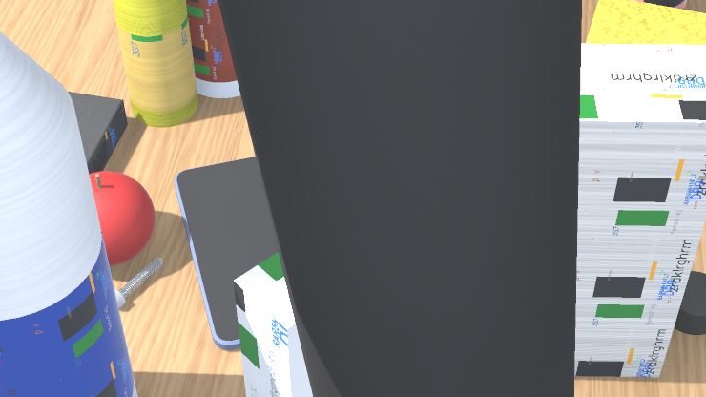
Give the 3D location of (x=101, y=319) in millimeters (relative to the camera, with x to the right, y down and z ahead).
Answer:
(-122, 58, 588)

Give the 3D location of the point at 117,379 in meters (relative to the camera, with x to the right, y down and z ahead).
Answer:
(-0.121, 0.093, 0.626)

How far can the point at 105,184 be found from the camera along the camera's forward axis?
0.745 m

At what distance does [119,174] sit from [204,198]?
0.219 feet

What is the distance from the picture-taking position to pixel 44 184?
506 mm

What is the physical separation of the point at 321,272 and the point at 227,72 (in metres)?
0.598

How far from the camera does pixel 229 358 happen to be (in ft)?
2.367

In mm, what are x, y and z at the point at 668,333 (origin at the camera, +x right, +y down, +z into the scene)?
(177, 76, 681)

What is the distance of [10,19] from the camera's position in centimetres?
95.3

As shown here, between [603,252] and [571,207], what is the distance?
1.154 feet

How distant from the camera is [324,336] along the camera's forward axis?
0.310m

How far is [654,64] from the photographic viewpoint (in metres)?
0.597

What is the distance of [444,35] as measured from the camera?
0.747 feet

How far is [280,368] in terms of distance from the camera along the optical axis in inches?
21.55

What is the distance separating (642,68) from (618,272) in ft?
0.376

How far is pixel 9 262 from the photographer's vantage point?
1.707 feet
